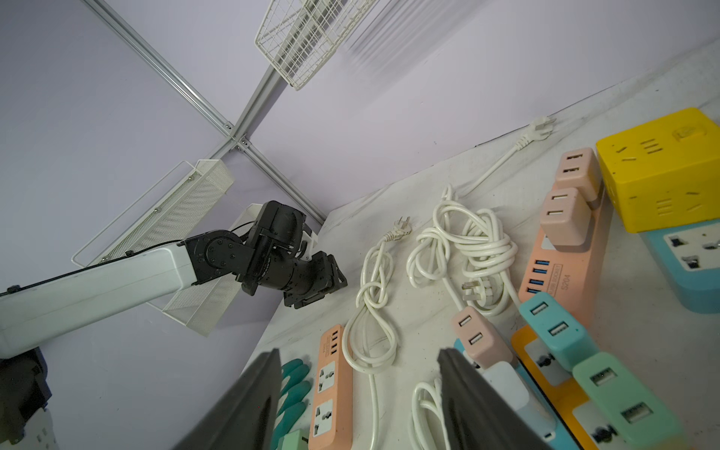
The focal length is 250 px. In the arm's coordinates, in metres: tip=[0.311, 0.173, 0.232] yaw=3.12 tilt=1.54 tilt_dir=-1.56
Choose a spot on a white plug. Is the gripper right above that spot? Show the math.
White plug: at (503, 384)
Where the gripper would land: below the image
Error right in the image ≈ 0.019 m
Error up in the image ≈ 0.044 m
Image right, in the arm's axes = (cos(yaw), sin(yaw)) = (cos(3.12), sin(3.12)) = (-1.000, 0.022)
Image up, in the arm's axes = (-sin(yaw), cos(yaw)) = (-0.022, -1.000)
Move = error right * image right + error up * image up = 0.019 * (-1.000, 0.022) + 0.044 * (-0.022, -1.000) = (-0.020, -0.044) m
New position = tip + move = (0.311, 0.173) + (-0.020, -0.044) = (0.291, 0.129) m
Distance to move = sqrt((-0.020)^2 + (-0.044)^2) = 0.048 m
Lined up (within 0.02 m)? 0.048 >= 0.02, so no
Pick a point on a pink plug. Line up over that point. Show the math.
Pink plug: at (482, 337)
Where the gripper would land: below the image
Error right in the image ≈ 0.018 m
Error up in the image ≈ 0.084 m
Image right, in the arm's axes = (cos(yaw), sin(yaw)) = (cos(3.12), sin(3.12)) = (-1.000, 0.022)
Image up, in the arm's axes = (-sin(yaw), cos(yaw)) = (-0.022, -1.000)
Move = error right * image right + error up * image up = 0.018 * (-1.000, 0.022) + 0.084 * (-0.022, -1.000) = (-0.020, -0.084) m
New position = tip + move = (0.311, 0.173) + (-0.020, -0.084) = (0.291, 0.089) m
Distance to move = sqrt((-0.020)^2 + (-0.084)^2) = 0.086 m
Lined up before moving (within 0.02 m)? 0.086 >= 0.02, so no
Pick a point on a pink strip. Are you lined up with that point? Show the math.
Pink strip: at (565, 269)
Where the gripper would land: below the image
Error right in the image ≈ 0.107 m
Error up in the image ≈ 0.132 m
Image right, in the arm's axes = (cos(yaw), sin(yaw)) = (cos(3.12), sin(3.12)) = (-1.000, 0.022)
Image up, in the arm's axes = (-sin(yaw), cos(yaw)) = (-0.022, -1.000)
Move = error right * image right + error up * image up = 0.107 * (-1.000, 0.022) + 0.132 * (-0.022, -1.000) = (-0.110, -0.130) m
New position = tip + move = (0.311, 0.173) + (-0.110, -0.130) = (0.201, 0.043) m
Distance to move = sqrt((-0.110)^2 + (-0.130)^2) = 0.170 m
Lined up (within 0.02 m)? 0.170 >= 0.02, so no
